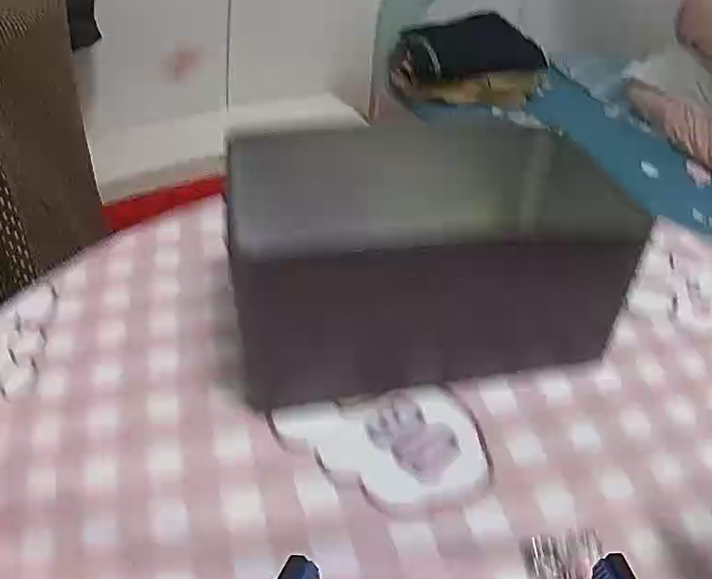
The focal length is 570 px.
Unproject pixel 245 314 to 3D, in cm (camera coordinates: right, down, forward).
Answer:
(-3.3, 0.7, 17.2)

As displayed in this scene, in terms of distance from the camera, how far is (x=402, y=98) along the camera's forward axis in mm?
1379

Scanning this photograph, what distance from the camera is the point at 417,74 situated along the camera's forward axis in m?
1.297

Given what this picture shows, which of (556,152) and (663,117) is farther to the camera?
(663,117)

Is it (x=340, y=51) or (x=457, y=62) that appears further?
(x=340, y=51)

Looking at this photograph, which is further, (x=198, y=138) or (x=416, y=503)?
(x=198, y=138)

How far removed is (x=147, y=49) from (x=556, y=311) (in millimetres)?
1328

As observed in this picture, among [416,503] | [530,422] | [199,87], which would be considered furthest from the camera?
[199,87]

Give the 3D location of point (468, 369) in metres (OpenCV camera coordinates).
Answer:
(0.041, 0.029, 0.206)

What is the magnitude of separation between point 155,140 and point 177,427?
3.882 feet

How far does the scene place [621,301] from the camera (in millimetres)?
202

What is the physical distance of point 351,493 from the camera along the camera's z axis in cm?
17.4

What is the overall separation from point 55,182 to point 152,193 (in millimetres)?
333

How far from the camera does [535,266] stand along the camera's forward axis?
0.181 m

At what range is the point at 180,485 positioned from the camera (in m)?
0.176

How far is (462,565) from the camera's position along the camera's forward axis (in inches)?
6.04

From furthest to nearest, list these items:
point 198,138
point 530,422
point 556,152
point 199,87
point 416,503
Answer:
point 199,87 > point 198,138 > point 556,152 > point 530,422 > point 416,503

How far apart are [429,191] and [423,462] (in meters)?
0.090

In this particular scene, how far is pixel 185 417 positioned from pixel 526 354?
0.128 meters

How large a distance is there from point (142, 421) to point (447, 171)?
0.141m

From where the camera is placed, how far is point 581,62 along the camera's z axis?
1583 mm

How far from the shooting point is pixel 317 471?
181 millimetres

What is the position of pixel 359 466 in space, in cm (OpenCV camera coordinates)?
(0.0, 5.7, 18.3)
